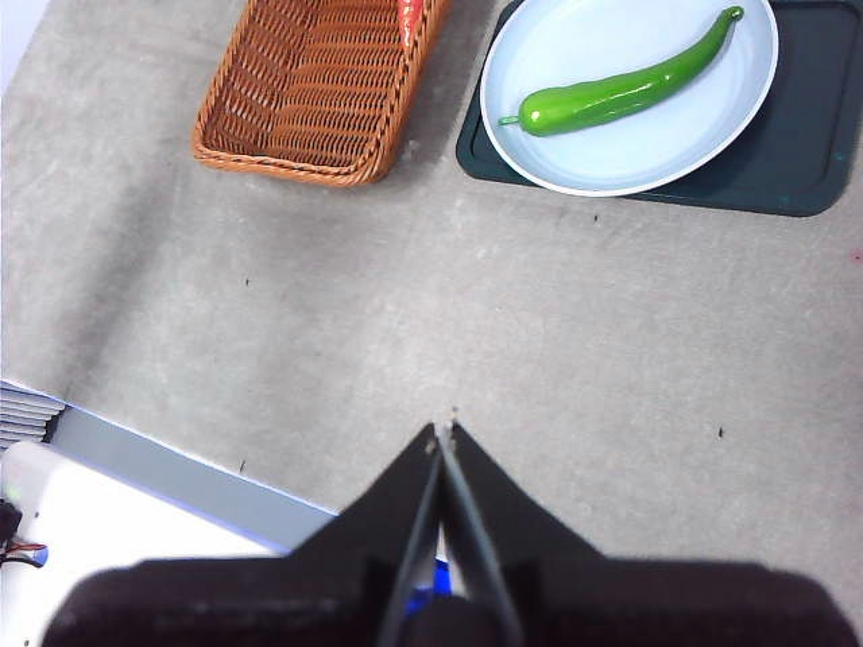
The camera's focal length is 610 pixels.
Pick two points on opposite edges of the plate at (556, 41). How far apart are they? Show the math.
Physical size ≈ 19.0 cm
Opposite edges: (480, 98), (763, 98)
Size in pixels = 763 - 480 = 283 px
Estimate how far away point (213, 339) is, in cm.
53.0
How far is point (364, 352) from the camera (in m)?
0.471
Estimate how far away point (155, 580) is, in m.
0.055
